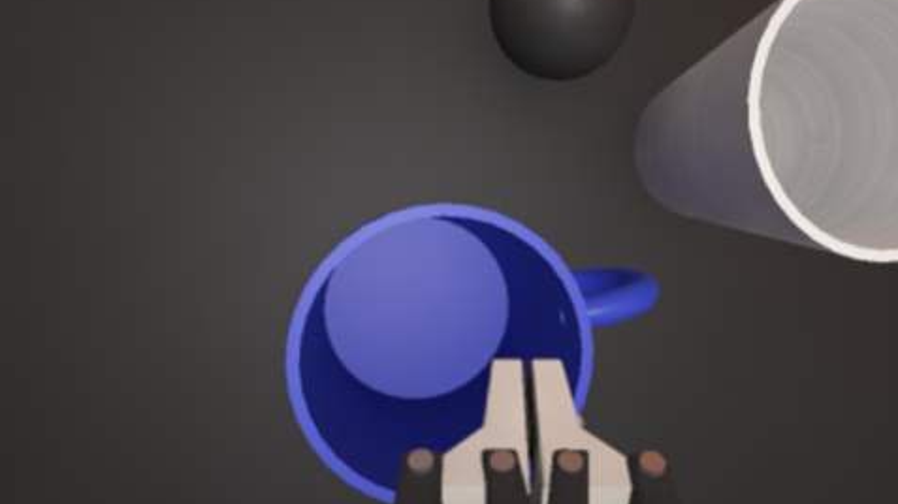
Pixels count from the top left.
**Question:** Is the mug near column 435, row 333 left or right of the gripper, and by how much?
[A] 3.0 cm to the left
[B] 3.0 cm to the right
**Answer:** A

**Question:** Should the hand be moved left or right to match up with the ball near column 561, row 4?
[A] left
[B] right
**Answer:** B

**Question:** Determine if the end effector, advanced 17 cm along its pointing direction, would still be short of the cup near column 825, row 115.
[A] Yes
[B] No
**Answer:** B

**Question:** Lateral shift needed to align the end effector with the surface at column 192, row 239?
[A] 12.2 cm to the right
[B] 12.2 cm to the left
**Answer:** B

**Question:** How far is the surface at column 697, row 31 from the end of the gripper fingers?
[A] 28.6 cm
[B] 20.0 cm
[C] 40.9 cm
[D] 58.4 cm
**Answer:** B

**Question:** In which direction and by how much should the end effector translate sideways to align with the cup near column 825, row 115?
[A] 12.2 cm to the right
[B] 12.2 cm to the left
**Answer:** A

